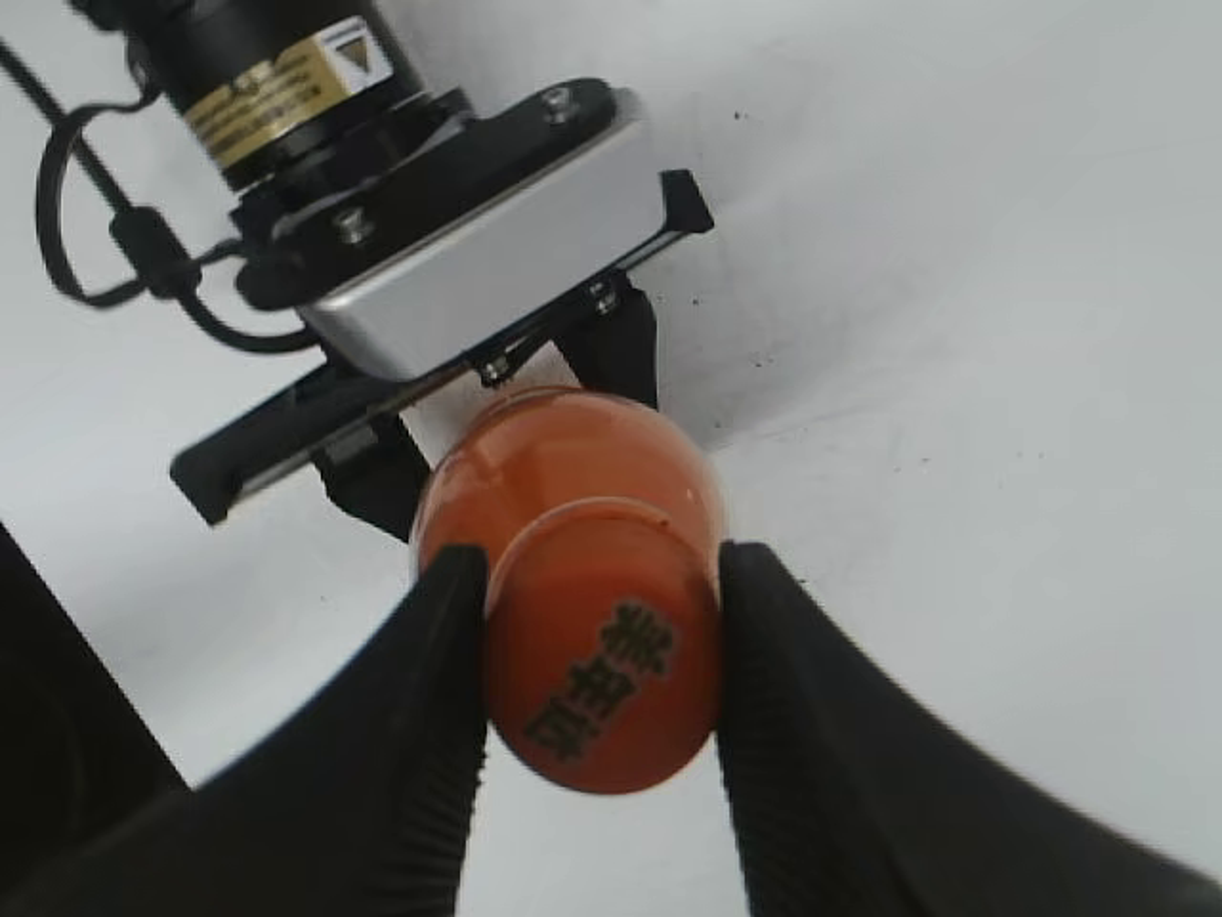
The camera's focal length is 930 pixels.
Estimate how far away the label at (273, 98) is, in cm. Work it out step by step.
True size ≈ 4.8 cm
Edge pixels: (201, 139), (377, 42)
Size in the image = √((377 - 201)² + (139 - 42)²) = 201 px
Depth = focal length × true size / size in the image = 930 × 4.8 / 201 = 22.2 cm
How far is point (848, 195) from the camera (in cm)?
34.6
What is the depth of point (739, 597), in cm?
10.2
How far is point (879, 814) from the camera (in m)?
0.066
